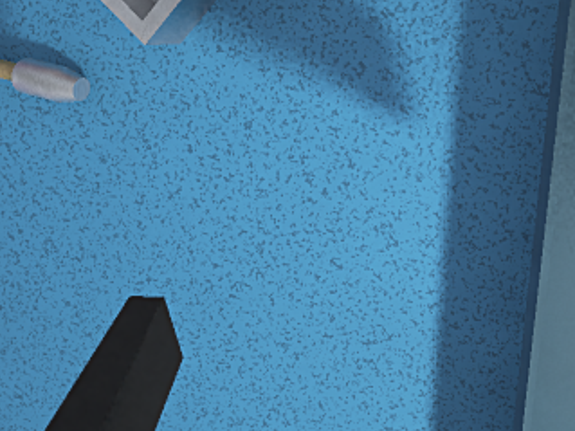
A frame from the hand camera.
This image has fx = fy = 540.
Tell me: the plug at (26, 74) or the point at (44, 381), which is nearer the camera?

the plug at (26, 74)

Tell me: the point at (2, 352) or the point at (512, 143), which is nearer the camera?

the point at (512, 143)

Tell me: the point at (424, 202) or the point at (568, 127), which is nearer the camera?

the point at (568, 127)

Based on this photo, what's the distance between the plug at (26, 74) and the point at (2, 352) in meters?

0.123 m

